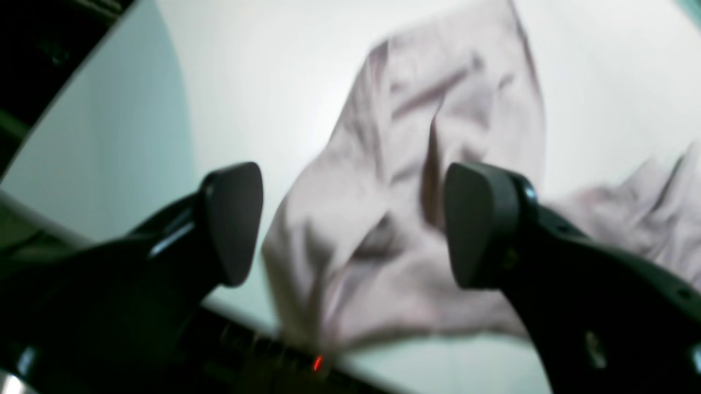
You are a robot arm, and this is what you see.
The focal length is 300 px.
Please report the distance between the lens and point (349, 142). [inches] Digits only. 10.6
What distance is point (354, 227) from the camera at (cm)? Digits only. 24.9
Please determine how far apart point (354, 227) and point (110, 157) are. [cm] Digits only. 20.0
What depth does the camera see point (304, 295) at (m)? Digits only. 0.227
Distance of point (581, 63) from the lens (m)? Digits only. 0.349
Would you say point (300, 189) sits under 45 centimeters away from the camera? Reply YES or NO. YES
